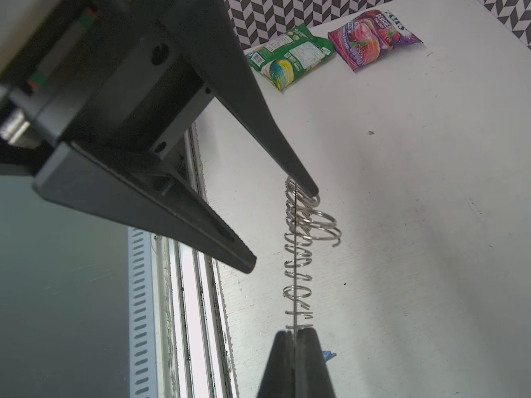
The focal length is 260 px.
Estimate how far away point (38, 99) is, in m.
0.080
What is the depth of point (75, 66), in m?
0.081
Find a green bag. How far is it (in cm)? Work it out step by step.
Pixel: (289, 55)
Opposite edges: (262, 73), (316, 36)
Span in the image = √((316 − 262)² + (73 − 36)²) = 65 px
Actual span ≈ 15.1 cm
Depth = focal length × actual span ÷ span in the image = 260 × 15.1 ÷ 65 = 60.4 cm
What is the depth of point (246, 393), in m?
0.338
